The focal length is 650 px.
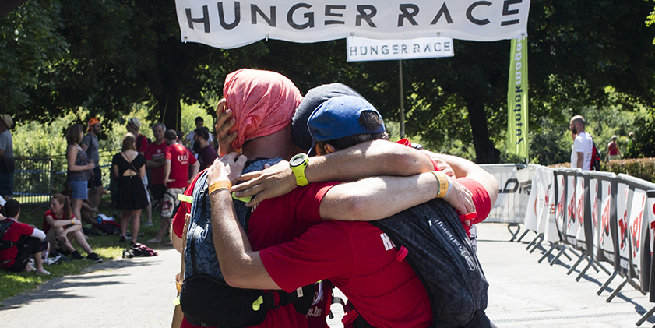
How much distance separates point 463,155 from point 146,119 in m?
27.2

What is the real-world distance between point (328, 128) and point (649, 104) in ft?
91.4

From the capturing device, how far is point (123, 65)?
18066mm

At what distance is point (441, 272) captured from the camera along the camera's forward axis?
1858mm

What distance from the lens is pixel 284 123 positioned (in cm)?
216

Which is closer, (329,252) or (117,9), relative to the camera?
(329,252)

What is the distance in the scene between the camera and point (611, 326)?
536 cm

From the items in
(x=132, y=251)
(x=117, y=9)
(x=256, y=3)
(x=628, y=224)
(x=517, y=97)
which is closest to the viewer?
(x=256, y=3)

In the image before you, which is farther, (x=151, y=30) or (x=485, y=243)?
(x=151, y=30)

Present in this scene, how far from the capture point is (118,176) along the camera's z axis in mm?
10578

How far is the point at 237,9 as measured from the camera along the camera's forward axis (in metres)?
4.56

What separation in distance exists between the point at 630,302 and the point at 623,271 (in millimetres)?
415

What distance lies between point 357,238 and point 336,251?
0.23 feet

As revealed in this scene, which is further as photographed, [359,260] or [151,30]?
[151,30]

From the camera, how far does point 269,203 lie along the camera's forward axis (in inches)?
78.3

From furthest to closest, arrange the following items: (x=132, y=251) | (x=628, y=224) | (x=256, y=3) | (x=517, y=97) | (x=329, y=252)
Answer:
(x=517, y=97) > (x=132, y=251) > (x=628, y=224) > (x=256, y=3) > (x=329, y=252)

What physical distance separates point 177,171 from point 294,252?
982 cm

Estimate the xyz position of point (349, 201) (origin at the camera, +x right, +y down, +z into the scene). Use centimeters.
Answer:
(6, 10, 179)

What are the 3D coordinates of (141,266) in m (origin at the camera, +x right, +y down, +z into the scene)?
(-2.59, 1.42, 9.06)

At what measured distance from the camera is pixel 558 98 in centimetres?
2822

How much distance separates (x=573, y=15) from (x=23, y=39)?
18.3m

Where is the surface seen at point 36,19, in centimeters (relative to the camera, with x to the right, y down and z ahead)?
(-510, -254, 1151)

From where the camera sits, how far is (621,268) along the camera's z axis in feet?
20.0
